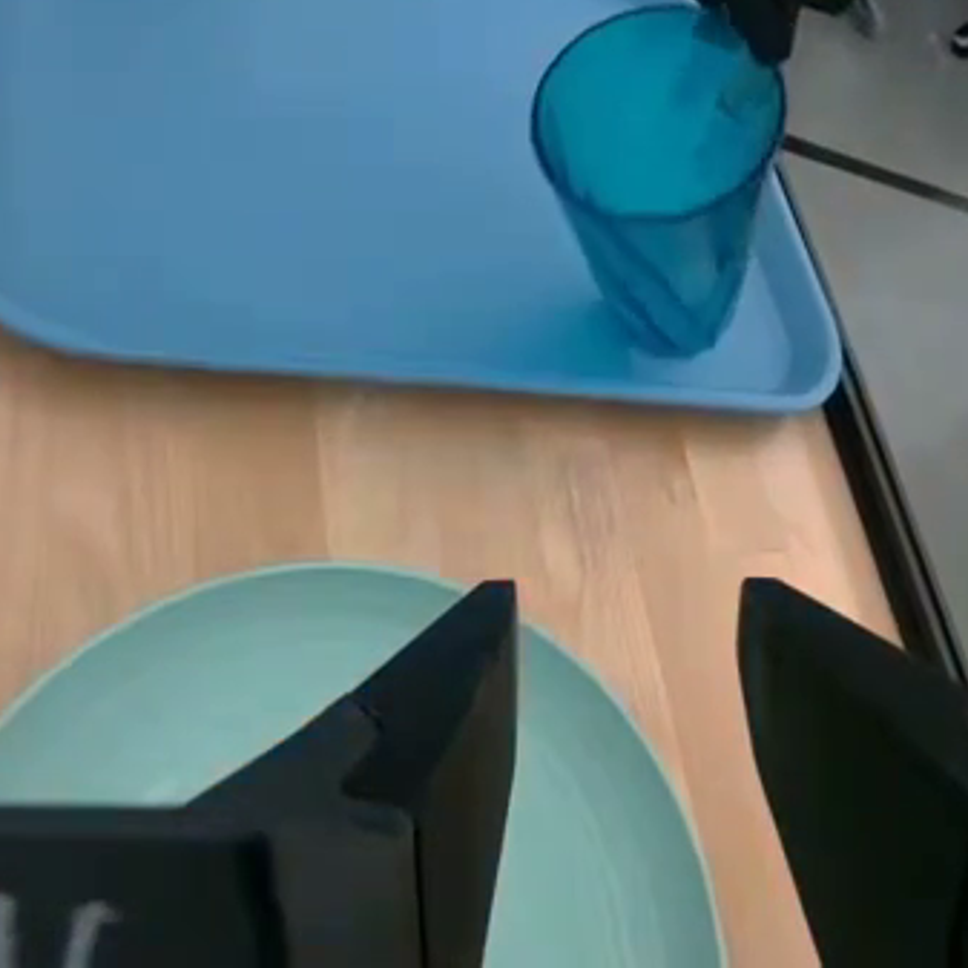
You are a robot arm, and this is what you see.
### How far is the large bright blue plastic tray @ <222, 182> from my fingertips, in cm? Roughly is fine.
33 centimeters away.

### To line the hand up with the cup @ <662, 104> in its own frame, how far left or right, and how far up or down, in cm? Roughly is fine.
In the gripper frame, pointing the fingers straight at the cup @ <662, 104> calls for a shift of 4 centimeters to the right and 6 centimeters up.

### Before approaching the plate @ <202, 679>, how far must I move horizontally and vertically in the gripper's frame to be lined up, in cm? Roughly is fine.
It's 11 centimeters to the left and 11 centimeters down.

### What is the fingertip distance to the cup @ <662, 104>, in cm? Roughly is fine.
31 centimeters from the fingertips.

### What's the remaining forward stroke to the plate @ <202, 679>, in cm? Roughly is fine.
14 centimeters ahead.

